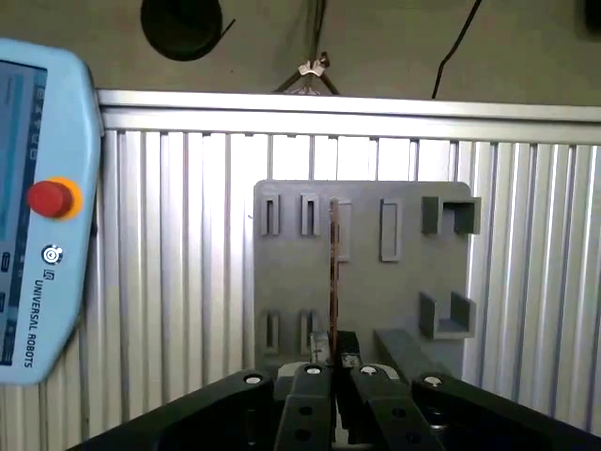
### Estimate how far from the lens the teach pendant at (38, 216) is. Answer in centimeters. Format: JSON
{"result_cm": 31.1}

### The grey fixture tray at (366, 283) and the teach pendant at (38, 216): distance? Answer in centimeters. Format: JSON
{"result_cm": 29.5}

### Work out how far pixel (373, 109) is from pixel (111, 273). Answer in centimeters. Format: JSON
{"result_cm": 29.3}

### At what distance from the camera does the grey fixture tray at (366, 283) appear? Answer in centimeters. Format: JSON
{"result_cm": 35.4}

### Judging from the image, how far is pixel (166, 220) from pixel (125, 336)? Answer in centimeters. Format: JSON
{"result_cm": 12.2}

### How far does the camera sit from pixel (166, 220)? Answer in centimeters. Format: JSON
{"result_cm": 35.1}

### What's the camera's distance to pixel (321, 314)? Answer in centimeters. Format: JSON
{"result_cm": 35.4}

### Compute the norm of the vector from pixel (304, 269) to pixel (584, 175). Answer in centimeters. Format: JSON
{"result_cm": 29.1}

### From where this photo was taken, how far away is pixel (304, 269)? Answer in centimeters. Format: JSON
{"result_cm": 35.0}

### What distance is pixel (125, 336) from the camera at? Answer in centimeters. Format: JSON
{"result_cm": 36.0}

